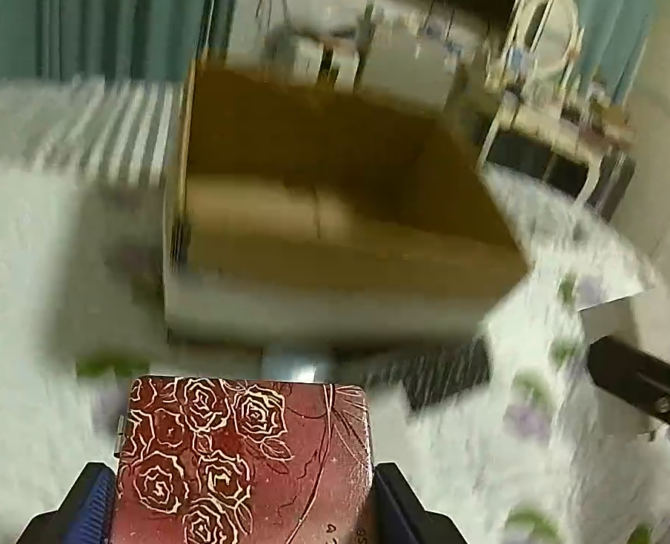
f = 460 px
Query: More than 0.6 metres between the camera and the spot at 399,326?
Result: Nope
Query: More than 0.08 metres between the camera and the spot at 356,490?
Result: Yep
Query: More than 0.9 metres between the camera and the spot at 24,21?
Result: Yep
Query: More than 0.05 metres between the camera and the spot at 230,416?
Result: Yep
Query: More than 0.43 metres between the camera and the spot at 211,270?
Result: Nope
